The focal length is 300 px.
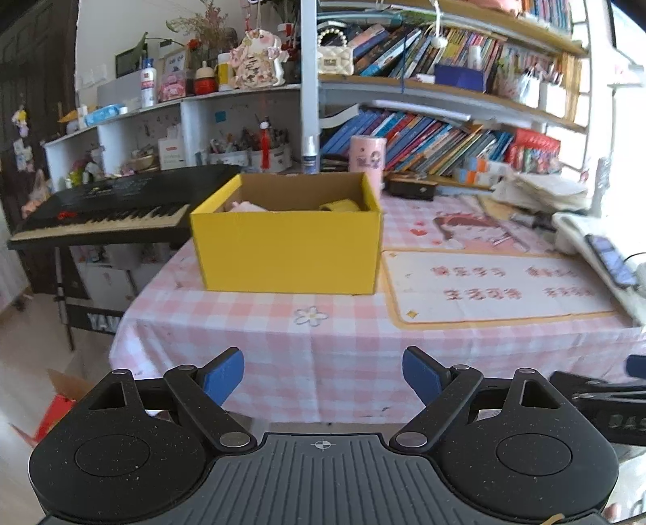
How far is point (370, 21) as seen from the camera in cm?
59.9

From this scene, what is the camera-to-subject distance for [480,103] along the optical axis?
2.498 ft

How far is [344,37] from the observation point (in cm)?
62.8

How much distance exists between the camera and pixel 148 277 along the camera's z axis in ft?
3.71

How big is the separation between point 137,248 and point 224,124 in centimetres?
60.3

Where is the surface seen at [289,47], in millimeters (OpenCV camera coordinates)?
(-98, -651, 664)

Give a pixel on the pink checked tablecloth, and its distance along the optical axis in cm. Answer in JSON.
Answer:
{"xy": [324, 344], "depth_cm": 34.5}

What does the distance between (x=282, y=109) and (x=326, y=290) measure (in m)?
0.85

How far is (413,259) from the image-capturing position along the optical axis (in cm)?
49.0

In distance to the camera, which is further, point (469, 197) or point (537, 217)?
point (469, 197)

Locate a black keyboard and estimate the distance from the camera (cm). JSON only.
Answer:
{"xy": [108, 210], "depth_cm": 70.0}

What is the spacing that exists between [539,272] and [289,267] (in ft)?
1.47

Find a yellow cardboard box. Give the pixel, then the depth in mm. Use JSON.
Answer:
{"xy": [286, 246], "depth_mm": 365}

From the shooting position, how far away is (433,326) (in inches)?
13.78

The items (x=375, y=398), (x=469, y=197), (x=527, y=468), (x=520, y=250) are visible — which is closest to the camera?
(x=527, y=468)

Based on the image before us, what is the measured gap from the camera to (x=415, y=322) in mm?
357

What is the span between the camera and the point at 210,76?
28.26 inches

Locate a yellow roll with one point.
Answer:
(340, 204)

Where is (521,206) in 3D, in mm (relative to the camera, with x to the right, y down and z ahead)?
(572, -208, 723)

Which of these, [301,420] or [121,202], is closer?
[301,420]

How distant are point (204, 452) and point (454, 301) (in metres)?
0.40
